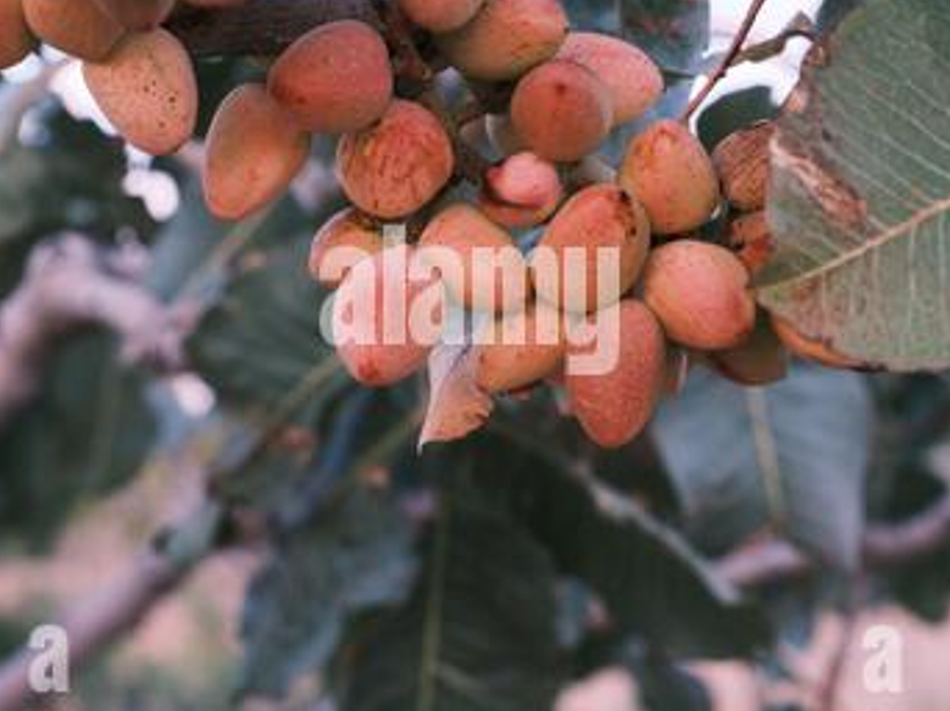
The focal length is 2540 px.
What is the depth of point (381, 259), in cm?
36.9
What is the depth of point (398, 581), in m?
0.614
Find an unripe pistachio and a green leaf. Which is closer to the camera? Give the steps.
Unripe pistachio: pixel (620, 373), depth ≈ 36.5 cm
Green leaf: pixel (623, 554), depth ≈ 61.1 cm
Depths: 36.5 < 61.1
Closer: unripe pistachio
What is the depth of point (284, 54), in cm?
36.3
